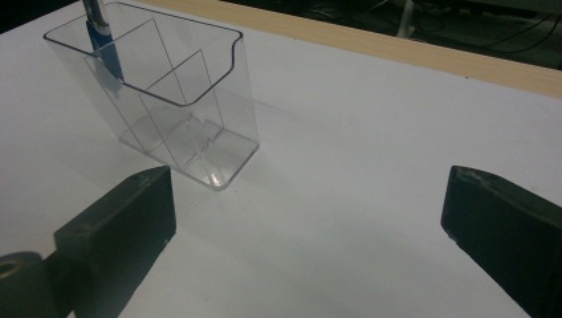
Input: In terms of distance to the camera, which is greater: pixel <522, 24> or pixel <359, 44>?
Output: pixel <522, 24>
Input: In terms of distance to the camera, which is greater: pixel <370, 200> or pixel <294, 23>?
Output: pixel <294, 23>
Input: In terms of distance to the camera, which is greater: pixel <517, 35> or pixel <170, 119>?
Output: pixel <517, 35>
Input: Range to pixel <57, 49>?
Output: 7.5 inches
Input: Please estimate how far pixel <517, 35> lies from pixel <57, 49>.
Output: 79.1 inches
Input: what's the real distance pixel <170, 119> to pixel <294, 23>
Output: 13.2 inches
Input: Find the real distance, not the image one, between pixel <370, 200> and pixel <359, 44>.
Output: 10.3 inches
